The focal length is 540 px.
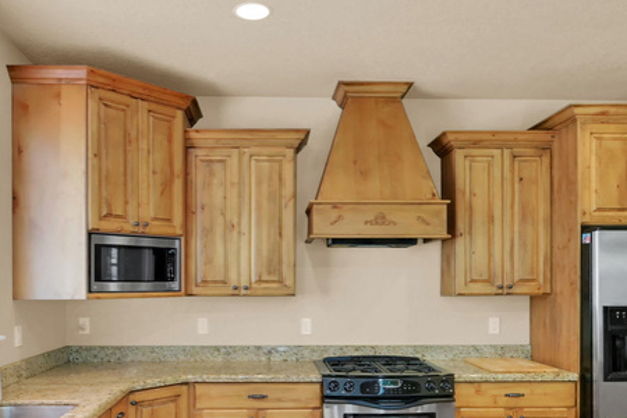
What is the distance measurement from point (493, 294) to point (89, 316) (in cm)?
273

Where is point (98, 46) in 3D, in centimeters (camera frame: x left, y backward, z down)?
(120, -310, -86)

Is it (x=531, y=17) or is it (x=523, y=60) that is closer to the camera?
(x=531, y=17)

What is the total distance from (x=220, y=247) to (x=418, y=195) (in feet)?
4.23

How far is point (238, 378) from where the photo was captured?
306cm

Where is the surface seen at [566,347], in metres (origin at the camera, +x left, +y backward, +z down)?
(-1.57, -3.42, 0.90)

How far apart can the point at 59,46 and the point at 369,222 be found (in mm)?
2028

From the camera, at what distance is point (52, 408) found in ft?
7.19

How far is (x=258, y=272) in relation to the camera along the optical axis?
11.3ft

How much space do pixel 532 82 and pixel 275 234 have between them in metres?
1.95

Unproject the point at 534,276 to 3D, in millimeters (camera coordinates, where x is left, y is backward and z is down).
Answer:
(-1436, -3655, 482)

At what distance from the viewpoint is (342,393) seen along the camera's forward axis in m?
3.05

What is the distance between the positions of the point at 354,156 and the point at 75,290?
1.87 metres

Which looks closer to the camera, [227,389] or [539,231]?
[227,389]

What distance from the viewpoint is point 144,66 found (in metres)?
3.37

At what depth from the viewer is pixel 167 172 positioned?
3.35m

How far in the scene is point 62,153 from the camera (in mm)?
2933

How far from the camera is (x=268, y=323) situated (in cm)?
374

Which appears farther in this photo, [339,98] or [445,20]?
[339,98]

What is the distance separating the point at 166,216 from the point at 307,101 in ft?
4.44

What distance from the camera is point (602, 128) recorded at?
358cm
